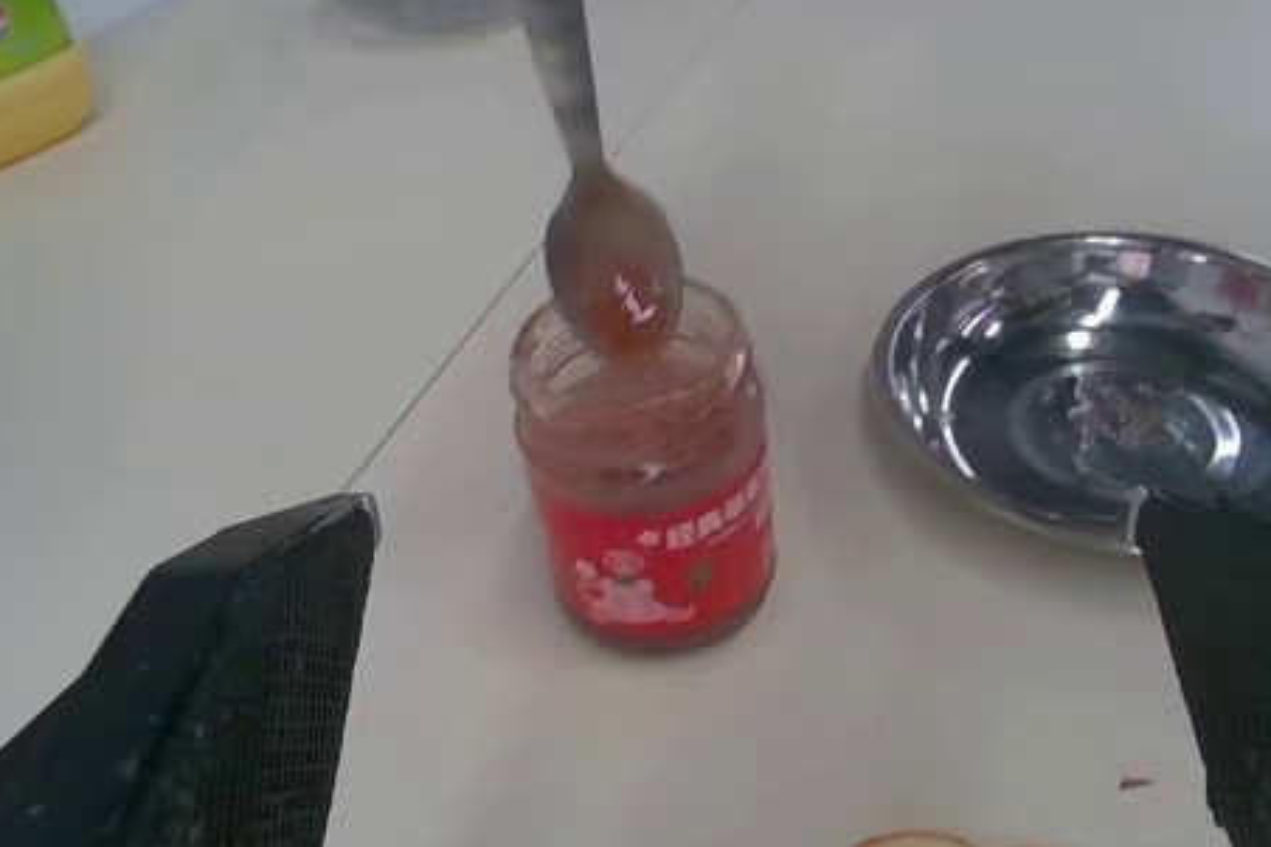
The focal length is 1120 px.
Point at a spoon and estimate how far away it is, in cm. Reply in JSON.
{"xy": [614, 260], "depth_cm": 22.4}
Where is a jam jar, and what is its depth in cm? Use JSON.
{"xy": [645, 451], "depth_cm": 23.3}
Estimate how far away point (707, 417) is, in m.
0.234
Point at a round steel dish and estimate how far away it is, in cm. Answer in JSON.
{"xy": [1064, 372], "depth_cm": 33.3}
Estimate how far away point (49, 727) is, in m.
0.062
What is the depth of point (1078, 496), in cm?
29.7
